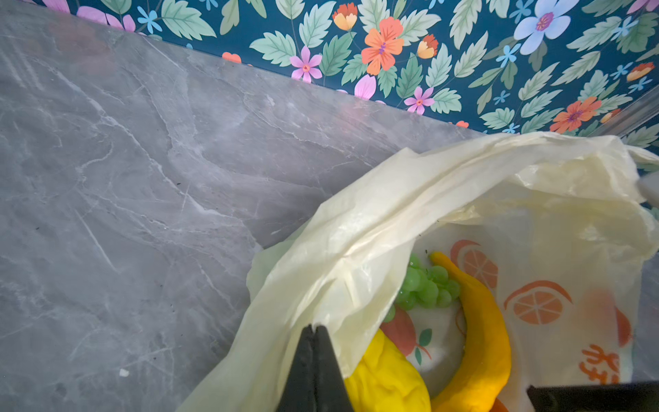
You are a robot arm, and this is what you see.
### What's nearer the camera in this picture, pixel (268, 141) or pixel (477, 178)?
Pixel (477, 178).

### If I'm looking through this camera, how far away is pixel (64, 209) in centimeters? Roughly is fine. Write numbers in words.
Nineteen centimetres.

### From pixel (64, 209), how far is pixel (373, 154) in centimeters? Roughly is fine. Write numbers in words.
Thirty-four centimetres.

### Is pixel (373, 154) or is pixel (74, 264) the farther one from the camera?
Pixel (373, 154).

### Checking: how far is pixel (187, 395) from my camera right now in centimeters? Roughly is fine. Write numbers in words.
Fifteen centimetres.

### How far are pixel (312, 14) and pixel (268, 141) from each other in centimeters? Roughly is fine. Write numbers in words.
Twenty-three centimetres.

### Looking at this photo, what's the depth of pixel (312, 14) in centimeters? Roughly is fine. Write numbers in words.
Thirty-seven centimetres.

